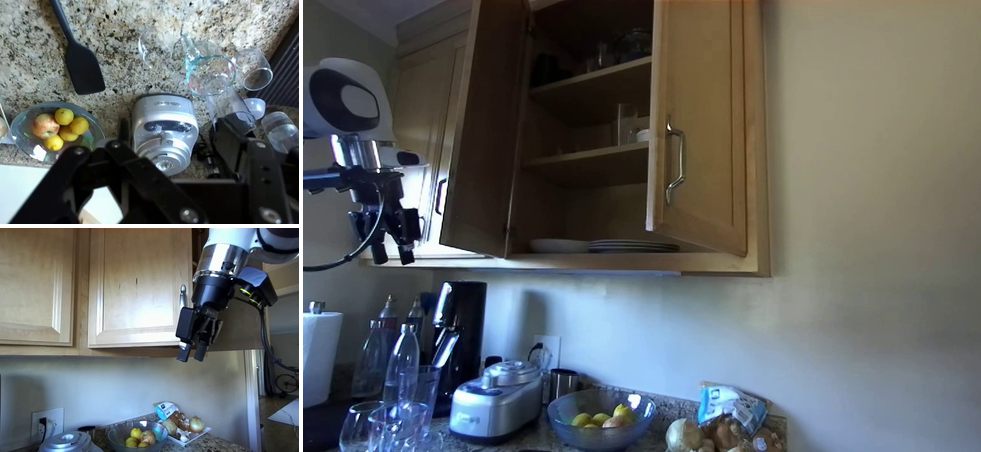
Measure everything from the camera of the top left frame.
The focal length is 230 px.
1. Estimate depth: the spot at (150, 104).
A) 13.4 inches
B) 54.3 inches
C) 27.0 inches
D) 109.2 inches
C
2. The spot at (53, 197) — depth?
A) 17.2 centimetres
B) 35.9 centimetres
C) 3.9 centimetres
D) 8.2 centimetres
D
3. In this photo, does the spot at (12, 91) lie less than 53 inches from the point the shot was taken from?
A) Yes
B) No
A
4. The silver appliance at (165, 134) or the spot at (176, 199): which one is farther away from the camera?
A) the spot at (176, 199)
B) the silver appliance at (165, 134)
B
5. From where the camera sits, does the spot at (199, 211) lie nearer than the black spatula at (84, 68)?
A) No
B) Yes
B
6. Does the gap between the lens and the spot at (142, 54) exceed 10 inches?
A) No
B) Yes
B
